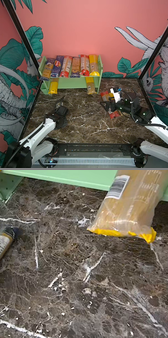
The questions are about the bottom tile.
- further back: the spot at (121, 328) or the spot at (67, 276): the spot at (67, 276)
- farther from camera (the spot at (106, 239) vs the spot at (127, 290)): the spot at (106, 239)
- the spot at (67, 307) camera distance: 41 centimeters
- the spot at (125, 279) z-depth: 42 centimeters
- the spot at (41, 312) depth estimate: 42 centimeters
